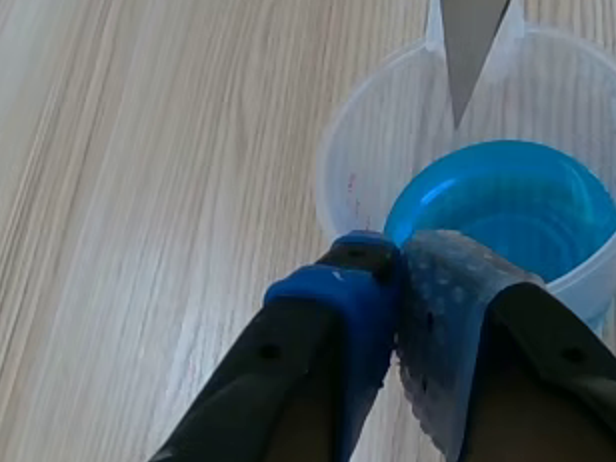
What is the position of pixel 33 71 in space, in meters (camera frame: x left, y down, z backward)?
(0.151, -0.088, -0.441)

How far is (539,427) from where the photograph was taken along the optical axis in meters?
0.09

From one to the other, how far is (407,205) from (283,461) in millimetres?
207

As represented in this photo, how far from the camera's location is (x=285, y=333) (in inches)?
3.82

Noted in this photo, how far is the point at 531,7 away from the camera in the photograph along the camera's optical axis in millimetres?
350

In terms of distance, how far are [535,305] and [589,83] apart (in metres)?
0.14

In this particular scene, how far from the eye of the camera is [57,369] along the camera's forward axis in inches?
13.38

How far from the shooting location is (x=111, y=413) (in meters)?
0.32

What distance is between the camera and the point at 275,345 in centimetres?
9.5

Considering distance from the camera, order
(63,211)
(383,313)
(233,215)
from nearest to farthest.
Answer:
(383,313) → (233,215) → (63,211)

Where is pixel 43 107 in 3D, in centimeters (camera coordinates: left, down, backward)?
(14.0, -6.5, -42.3)

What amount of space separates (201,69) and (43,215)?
106mm

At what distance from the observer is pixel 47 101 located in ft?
1.39

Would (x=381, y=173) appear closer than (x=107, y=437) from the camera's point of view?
Yes

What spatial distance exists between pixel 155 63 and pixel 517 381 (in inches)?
13.78

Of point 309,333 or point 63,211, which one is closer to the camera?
point 309,333

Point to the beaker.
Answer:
(495, 201)

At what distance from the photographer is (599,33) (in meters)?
0.33
